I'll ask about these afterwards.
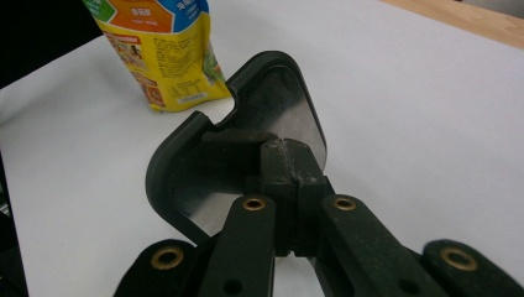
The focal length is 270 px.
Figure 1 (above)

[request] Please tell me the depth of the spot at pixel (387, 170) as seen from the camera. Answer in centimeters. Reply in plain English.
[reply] The scene depth at the spot at pixel (387, 170) is 23.0 centimetres.
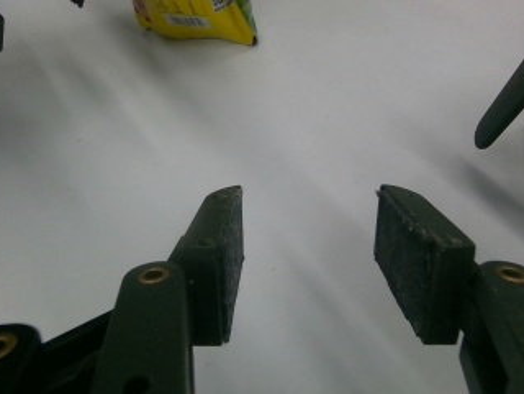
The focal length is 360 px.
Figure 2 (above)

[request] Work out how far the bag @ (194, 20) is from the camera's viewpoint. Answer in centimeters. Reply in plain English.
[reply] From the lens, the bag @ (194, 20) is about 24.3 centimetres away.
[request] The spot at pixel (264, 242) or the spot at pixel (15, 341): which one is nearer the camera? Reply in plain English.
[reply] Comparing the spot at pixel (264, 242) and the spot at pixel (15, 341), the smaller distance from the camera belongs to the spot at pixel (15, 341).
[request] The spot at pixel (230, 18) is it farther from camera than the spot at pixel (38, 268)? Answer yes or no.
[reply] Yes.
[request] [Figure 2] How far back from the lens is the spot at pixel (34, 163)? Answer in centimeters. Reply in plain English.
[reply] In camera coordinates, the spot at pixel (34, 163) has a depth of 23.1 centimetres.
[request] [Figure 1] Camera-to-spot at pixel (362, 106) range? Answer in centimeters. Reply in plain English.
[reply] Relative to the camera, the spot at pixel (362, 106) sits at a depth of 27.3 centimetres.
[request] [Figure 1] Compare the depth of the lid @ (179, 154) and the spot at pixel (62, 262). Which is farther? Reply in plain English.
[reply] Of the pair the lid @ (179, 154) and the spot at pixel (62, 262), the one farther out is the spot at pixel (62, 262).
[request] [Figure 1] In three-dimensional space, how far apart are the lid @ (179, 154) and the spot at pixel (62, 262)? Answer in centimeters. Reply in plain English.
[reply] The real-world distance between the lid @ (179, 154) and the spot at pixel (62, 262) is approximately 22.7 centimetres.
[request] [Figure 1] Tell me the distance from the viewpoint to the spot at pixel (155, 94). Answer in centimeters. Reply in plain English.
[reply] The scene depth at the spot at pixel (155, 94) is 28.9 centimetres.
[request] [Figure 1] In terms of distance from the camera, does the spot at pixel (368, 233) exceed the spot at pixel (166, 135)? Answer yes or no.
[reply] No.
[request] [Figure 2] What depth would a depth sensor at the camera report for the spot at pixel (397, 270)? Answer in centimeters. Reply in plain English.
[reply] The spot at pixel (397, 270) appears at a camera distance of 8.7 centimetres.
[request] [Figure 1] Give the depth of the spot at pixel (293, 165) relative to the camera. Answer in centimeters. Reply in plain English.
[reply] The distance from the camera to the spot at pixel (293, 165) is 9.0 centimetres.
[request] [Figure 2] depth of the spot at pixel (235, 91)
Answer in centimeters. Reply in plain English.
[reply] Relative to the camera, the spot at pixel (235, 91) sits at a depth of 23.5 centimetres.
